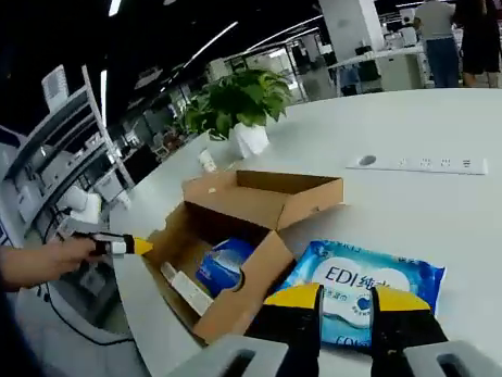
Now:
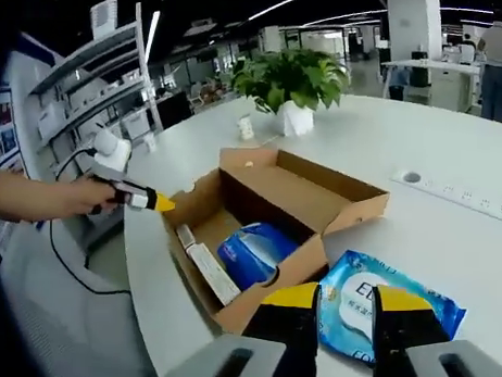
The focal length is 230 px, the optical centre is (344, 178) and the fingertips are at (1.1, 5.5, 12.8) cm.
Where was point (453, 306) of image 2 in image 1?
[429, 267]
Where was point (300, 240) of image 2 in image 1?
[258, 241]
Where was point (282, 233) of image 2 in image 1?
[247, 242]
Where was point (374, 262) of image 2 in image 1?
[338, 246]
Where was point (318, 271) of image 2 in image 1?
[287, 266]
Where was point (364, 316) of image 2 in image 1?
[337, 300]
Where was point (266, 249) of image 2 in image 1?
[235, 260]
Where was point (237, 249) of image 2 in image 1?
[210, 267]
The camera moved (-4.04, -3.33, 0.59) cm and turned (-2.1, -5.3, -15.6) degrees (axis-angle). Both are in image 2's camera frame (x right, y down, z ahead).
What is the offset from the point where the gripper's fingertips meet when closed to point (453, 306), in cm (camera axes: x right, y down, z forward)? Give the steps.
Match in image 1: (429, 267)
Lens distortion: too large to triangulate
Depth by eye: about 20.4 cm
Right of the camera: about 12.0 cm
Down from the camera: about 14.2 cm
Offset = (right, down, depth) - fingertips = (12.0, 14.2, 20.4) - (1.1, 5.5, 12.8) = (10.9, 8.7, 7.6) cm
Between the fingers? no
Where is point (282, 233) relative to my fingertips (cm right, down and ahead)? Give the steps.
Match in image 1: (247, 242)
Lens distortion: noticeable, but triangulation still works here
With the camera's turn undone = (247, 242) rotated by (2.1, 5.3, 15.6) degrees = (260, 207)
Disparity in y = 207 - 233 = -26 px
Pixels from centre = 207 - 178 = 29 px
Depth = (focal length * move down - pixels from centre * move ahead) / disparity = (230 * (-3.33) - 29 * 0.59) / (-26) = (-765.9 - 17.11) / (-26) = -783.01 / (-26) = 30.1 cm
Right of the camera: about -8.5 cm
Down from the camera: about 7.6 cm
Offset = (right, down, depth) - fingertips = (-8.5, 7.6, 30.1) - (1.1, 5.5, 12.8) = (-9.6, 2.1, 17.3) cm
Between the fingers? no
